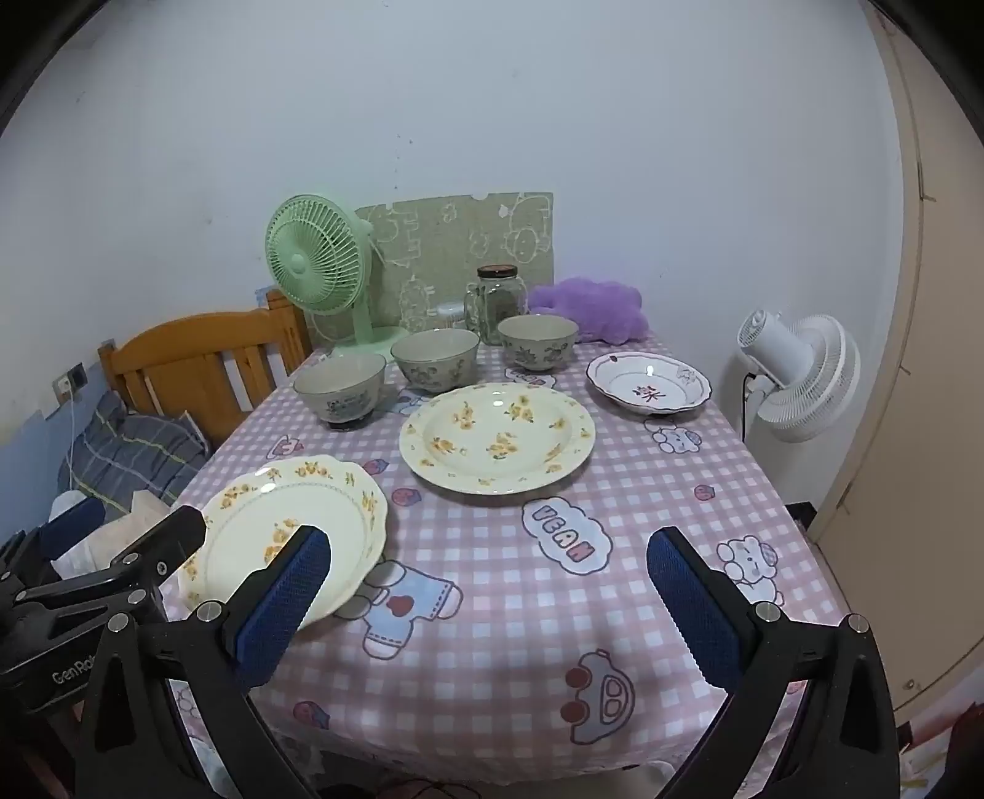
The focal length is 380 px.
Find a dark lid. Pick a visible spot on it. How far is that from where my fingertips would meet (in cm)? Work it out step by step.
Where the fingertips would meet: at (491, 525), depth ≈ 12.9 cm
Dark lid: at (497, 270), depth ≈ 61.6 cm
Ahead = object depth − fingertip depth = 61.6 − 12.9 = 48.7 cm
Right of the fingertips ≈ 1.4 cm
Down from the fingertips ≈ -29.5 cm
Distance = √(ahead² + right² + down²) = √(48.7² + 1.4² + (-29.5)²) = 57.0 cm
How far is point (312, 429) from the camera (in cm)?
48.4
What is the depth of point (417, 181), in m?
0.622
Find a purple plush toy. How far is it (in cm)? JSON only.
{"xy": [606, 311], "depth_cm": 64.5}
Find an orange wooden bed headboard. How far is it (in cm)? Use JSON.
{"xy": [176, 356], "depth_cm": 80.9}
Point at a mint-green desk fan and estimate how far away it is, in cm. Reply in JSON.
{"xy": [319, 247], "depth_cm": 48.9}
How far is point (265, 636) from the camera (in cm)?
6.7
